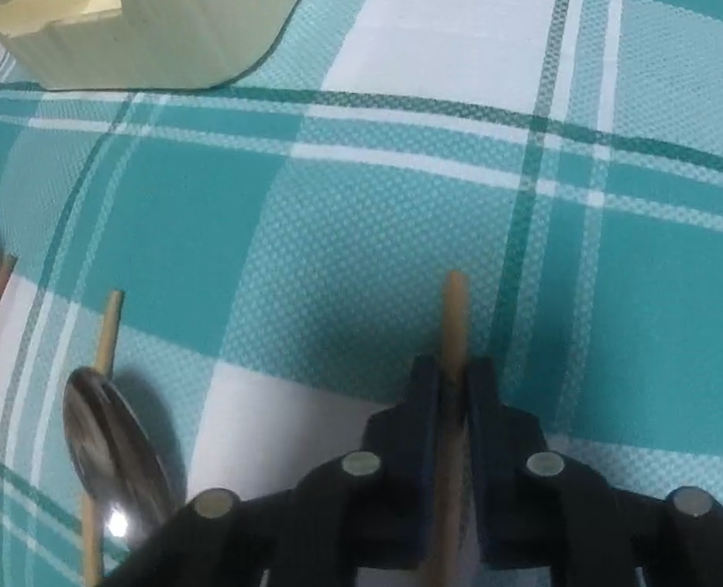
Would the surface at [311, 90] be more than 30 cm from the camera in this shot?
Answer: no
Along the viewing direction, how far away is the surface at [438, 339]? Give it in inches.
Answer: 5.1 in
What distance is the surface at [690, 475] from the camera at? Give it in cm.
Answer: 10.2 cm
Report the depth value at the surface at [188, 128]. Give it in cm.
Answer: 16.8 cm
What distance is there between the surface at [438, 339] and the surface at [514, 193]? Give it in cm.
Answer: 4.9 cm
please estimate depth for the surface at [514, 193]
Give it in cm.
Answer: 13.5 cm
